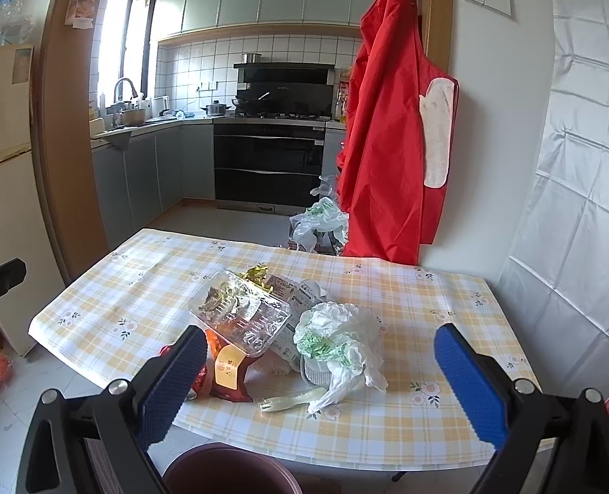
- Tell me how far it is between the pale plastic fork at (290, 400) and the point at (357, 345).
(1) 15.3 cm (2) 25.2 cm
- 1
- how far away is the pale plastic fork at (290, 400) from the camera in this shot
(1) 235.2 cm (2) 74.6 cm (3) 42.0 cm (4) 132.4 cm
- 3
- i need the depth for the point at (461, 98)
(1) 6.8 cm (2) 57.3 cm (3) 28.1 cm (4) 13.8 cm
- 2
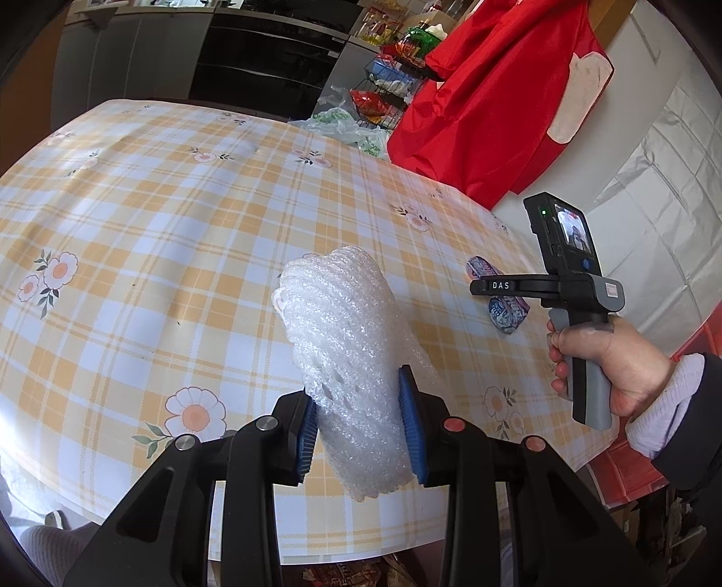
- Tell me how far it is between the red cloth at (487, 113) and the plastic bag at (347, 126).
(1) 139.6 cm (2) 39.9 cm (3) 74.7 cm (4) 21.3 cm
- 3
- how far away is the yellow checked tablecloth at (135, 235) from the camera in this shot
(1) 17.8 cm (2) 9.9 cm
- 1
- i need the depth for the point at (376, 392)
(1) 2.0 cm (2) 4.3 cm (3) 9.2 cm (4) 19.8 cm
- 3
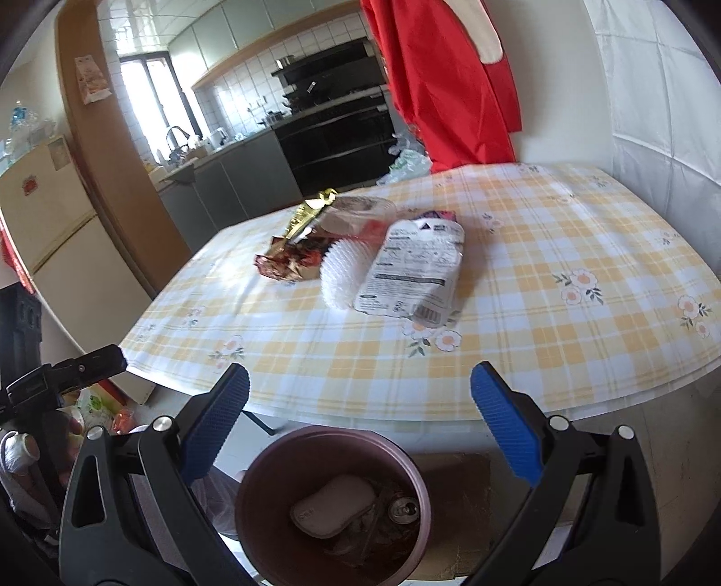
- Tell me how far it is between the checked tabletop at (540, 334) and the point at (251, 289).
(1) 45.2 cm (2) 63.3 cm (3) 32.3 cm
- 1
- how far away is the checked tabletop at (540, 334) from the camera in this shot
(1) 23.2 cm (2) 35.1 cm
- 1
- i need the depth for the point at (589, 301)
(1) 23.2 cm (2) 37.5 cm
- 1
